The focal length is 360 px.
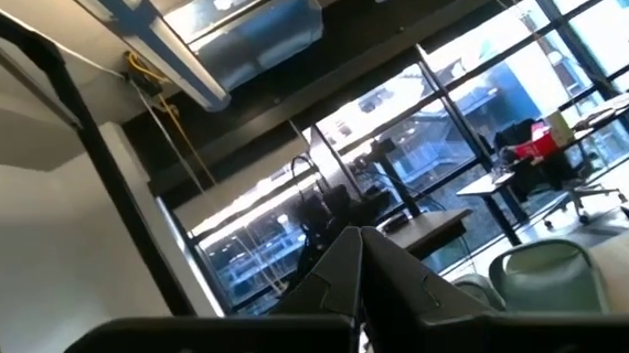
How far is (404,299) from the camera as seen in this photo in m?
0.063

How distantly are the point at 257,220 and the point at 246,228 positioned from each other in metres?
0.152

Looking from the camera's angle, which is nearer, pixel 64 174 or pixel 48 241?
pixel 48 241

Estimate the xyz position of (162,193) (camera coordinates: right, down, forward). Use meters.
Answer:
(-1.672, 0.189, 4.004)

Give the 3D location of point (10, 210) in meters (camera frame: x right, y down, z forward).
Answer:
(-2.590, 0.287, 3.122)

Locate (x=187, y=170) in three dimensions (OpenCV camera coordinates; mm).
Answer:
(-1410, -67, 4020)

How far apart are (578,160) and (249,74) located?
11.683 feet

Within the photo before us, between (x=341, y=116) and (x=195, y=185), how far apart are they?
184.5 centimetres

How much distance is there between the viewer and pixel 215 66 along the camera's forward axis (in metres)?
3.349

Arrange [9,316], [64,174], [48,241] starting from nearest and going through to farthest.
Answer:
[9,316] → [48,241] → [64,174]

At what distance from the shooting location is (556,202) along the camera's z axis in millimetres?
3753

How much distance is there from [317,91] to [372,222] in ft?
11.625

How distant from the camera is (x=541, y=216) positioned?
379.4cm

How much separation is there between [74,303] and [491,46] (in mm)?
5110

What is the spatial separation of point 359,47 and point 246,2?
172.9cm

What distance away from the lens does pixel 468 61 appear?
4.225 meters

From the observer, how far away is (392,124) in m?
4.197

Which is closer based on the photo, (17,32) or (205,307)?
(17,32)

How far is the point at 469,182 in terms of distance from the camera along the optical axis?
4.050 metres

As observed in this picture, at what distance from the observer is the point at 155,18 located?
5.775 feet

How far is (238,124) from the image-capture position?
4064 millimetres

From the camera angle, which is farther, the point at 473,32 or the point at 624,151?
the point at 473,32

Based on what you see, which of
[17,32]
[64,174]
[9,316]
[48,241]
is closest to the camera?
[17,32]
